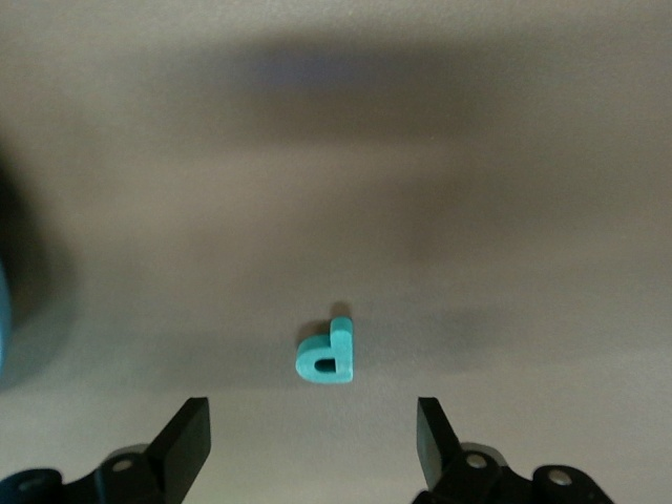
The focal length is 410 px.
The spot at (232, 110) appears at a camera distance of 12.8 cm.
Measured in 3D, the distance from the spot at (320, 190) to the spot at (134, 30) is 7.2 cm.
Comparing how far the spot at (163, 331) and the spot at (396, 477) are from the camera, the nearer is the spot at (163, 331).
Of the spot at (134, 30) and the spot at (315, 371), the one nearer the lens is the spot at (134, 30).
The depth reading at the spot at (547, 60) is 12.1 cm.
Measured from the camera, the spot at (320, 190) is 14.2 cm away.
